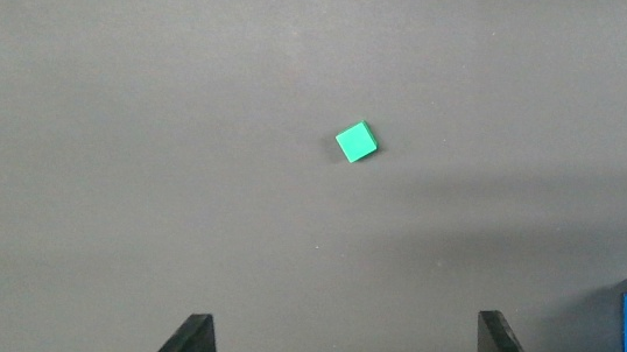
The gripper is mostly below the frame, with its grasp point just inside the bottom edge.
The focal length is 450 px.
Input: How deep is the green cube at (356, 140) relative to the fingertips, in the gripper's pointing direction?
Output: 37.2 cm from the fingertips.
